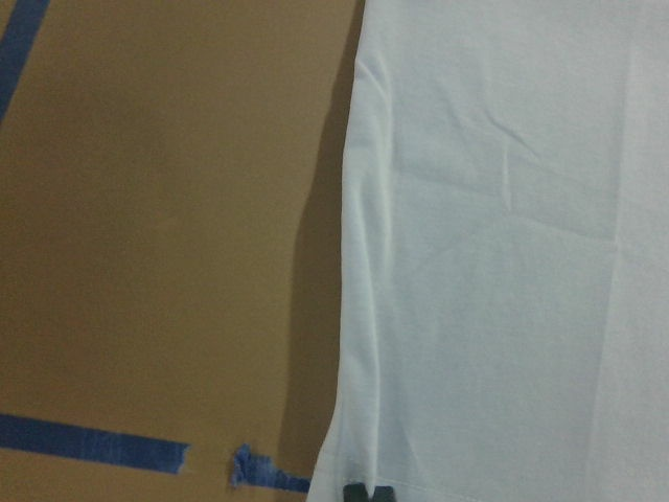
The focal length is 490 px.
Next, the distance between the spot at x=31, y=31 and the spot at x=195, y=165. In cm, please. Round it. roughly 8 cm
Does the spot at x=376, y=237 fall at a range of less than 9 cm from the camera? Nope
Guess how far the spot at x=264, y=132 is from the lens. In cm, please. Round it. The depth is 20 cm.
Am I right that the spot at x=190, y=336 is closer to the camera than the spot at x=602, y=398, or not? Yep
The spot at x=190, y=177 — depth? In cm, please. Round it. It's about 18 cm away.
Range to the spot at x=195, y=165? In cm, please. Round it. It's roughly 19 cm from the lens.
